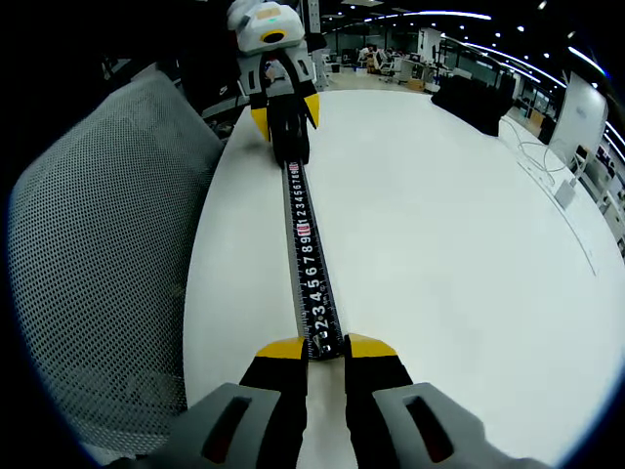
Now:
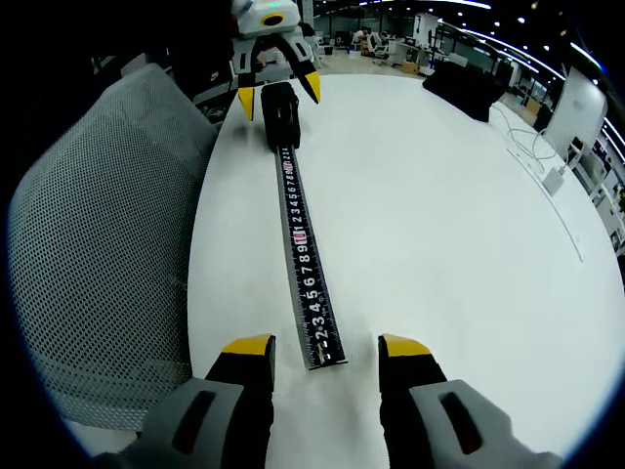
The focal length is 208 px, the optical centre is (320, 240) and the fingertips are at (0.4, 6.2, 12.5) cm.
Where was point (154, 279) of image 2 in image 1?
[155, 289]
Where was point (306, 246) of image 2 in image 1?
[312, 255]
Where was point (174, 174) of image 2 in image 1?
[179, 184]
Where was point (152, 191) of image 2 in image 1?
[157, 199]
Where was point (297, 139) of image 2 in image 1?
[306, 153]
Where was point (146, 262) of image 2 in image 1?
[146, 271]
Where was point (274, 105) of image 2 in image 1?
[281, 116]
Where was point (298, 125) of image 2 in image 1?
[307, 138]
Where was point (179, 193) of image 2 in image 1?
[183, 204]
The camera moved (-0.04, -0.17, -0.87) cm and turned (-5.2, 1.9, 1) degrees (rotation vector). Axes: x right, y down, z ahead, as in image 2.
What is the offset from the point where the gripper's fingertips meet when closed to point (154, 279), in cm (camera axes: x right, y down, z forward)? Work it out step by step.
In image 1: (155, 289)
Lens distortion: too large to triangulate
Depth ≈ 15.2 cm
Right of the camera ≈ -16.1 cm
Down from the camera ≈ 3.8 cm
From the fingertips = (right, down, depth) − fingertips = (-16.1, 3.8, 15.2) − (0.4, 6.2, 12.5) = (-16.5, -2.4, 2.7) cm
Between the fingers? no
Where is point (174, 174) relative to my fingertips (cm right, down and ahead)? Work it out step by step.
In image 1: (179, 184)
Lens distortion: too large to triangulate
Depth ≈ 21.8 cm
Right of the camera ≈ -19.6 cm
Down from the camera ≈ -8.8 cm
From the fingertips = (right, down, depth) − fingertips = (-19.6, -8.8, 21.8) − (0.4, 6.2, 12.5) = (-20.0, -15.0, 9.3) cm
Between the fingers? no
